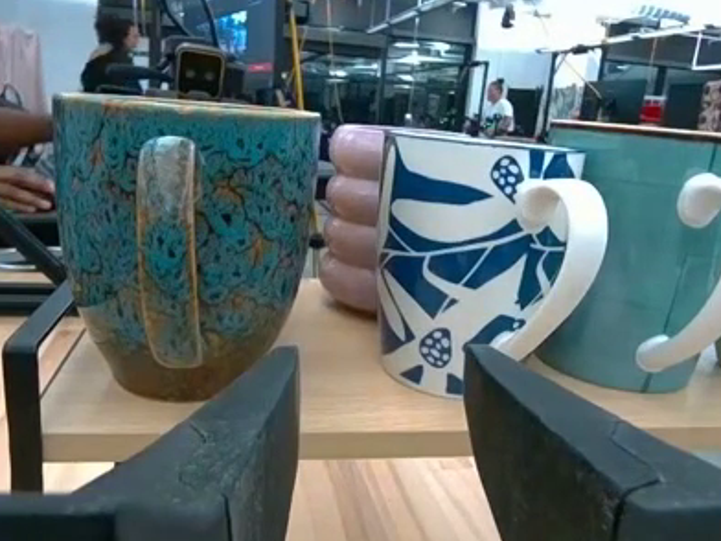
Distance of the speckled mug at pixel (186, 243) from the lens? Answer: The speckled mug at pixel (186, 243) sits about 0.18 m away.
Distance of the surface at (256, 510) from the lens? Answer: The surface at (256, 510) sits about 0.07 m away.
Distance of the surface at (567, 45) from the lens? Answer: The surface at (567, 45) sits about 5.11 m away.
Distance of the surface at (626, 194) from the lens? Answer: The surface at (626, 194) sits about 0.26 m away.
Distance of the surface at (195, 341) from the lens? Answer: The surface at (195, 341) sits about 0.21 m away.
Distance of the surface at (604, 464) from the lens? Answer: The surface at (604, 464) sits about 0.07 m away.
